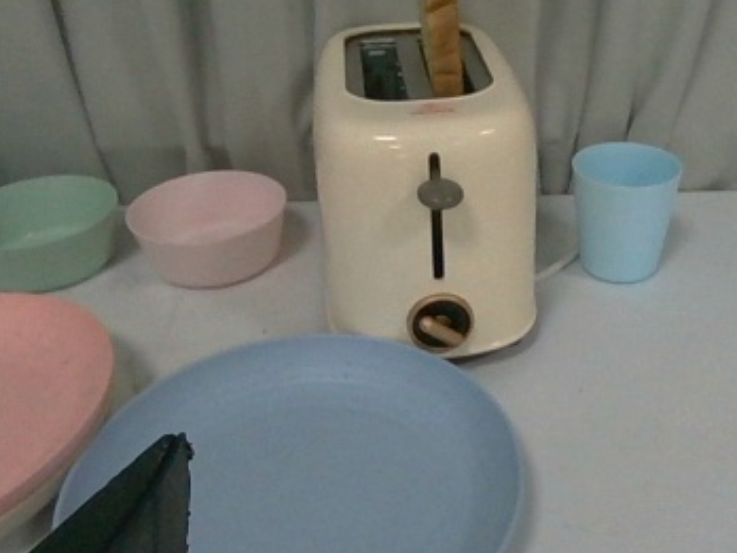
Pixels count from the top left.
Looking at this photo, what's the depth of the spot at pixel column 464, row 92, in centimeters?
52.0 cm.

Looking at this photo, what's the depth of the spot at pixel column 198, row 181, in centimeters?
68.9 cm.

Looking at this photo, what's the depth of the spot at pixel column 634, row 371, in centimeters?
52.0 cm.

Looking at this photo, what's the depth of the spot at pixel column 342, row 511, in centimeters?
43.6 cm.

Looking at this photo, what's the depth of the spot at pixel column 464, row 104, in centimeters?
47.3 cm.

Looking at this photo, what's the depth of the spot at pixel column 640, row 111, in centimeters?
65.7 cm.

